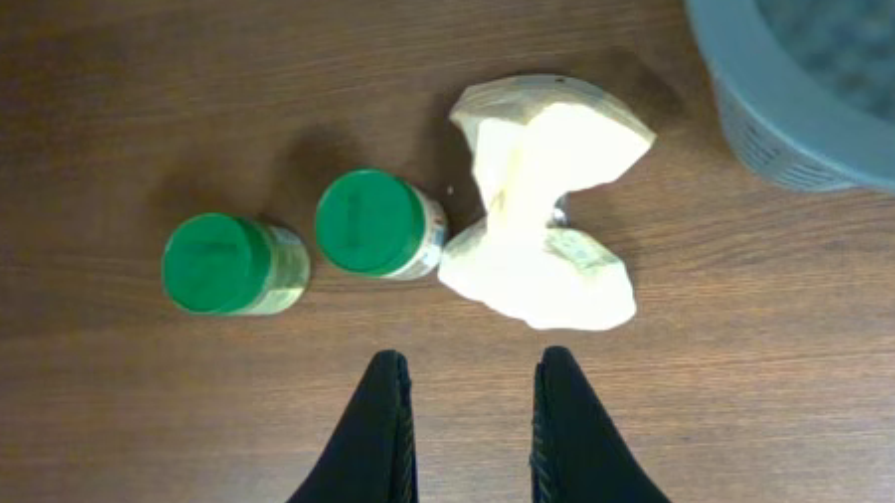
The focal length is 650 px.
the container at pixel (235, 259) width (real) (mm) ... 63
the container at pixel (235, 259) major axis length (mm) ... 97
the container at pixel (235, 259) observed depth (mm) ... 414
